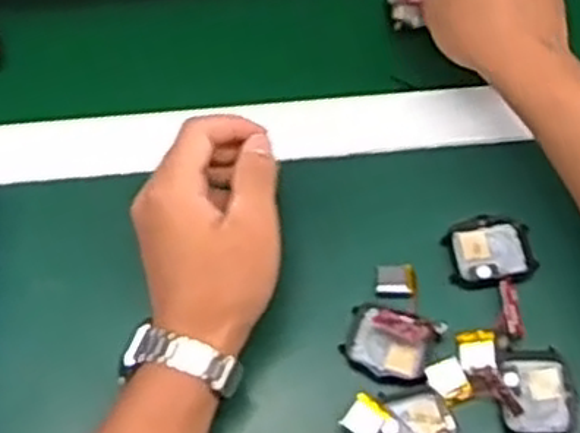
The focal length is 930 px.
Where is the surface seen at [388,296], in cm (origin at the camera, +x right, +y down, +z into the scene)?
(5.4, 4.3, 50.7)

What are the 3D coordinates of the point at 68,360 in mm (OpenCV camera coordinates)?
(-123, 79, 523)

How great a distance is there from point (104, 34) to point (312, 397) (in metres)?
0.29

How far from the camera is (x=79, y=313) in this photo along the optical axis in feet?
1.75

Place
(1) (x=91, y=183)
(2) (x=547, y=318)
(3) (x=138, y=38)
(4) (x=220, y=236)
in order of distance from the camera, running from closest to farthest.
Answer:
(4) (x=220, y=236) → (2) (x=547, y=318) → (1) (x=91, y=183) → (3) (x=138, y=38)

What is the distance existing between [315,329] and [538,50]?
0.19 meters

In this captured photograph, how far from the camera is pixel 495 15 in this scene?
486 mm

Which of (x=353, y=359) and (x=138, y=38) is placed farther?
(x=138, y=38)

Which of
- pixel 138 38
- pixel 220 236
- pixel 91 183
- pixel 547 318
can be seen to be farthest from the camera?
pixel 138 38

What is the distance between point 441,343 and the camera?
19.51 inches

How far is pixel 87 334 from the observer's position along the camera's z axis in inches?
20.83

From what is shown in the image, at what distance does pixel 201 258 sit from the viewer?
1.481ft

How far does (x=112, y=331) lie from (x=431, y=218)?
0.19 meters

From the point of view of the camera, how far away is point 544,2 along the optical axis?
0.51m

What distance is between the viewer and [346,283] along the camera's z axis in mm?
513

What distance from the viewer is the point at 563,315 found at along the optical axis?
0.50 m

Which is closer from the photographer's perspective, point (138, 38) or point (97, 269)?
point (97, 269)

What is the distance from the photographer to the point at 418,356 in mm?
493

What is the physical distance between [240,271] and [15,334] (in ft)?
0.48

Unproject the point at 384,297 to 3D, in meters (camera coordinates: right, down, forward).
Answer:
(0.051, 0.044, 0.508)

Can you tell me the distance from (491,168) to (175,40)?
234 millimetres

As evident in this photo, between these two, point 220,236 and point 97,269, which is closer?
point 220,236

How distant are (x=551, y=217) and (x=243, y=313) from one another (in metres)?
0.18
